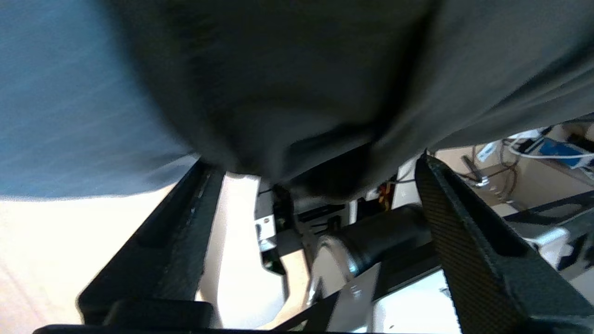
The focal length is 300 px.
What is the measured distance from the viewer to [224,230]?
1.769ft

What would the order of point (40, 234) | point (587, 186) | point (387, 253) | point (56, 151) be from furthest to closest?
point (587, 186)
point (40, 234)
point (387, 253)
point (56, 151)

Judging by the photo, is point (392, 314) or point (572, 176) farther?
point (572, 176)

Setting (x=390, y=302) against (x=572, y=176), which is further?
(x=572, y=176)

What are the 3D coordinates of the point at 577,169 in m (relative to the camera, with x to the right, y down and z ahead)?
(1.145, -0.005, 1.214)

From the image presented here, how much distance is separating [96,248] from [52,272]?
0.362 ft

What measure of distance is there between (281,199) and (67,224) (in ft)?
1.591

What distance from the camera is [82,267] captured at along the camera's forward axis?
29.12 inches

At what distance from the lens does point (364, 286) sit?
1.108ft

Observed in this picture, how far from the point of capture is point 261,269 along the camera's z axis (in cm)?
63.0

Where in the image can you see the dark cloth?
(297,93)

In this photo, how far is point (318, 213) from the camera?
66.1cm

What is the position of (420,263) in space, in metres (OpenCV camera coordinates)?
(0.146, 0.109, 0.352)

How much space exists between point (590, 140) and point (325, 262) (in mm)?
1407

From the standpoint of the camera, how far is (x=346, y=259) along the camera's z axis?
15.78 inches

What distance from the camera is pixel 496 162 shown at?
1246 mm

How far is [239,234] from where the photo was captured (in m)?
0.559

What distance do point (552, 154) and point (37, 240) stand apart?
1.739 metres
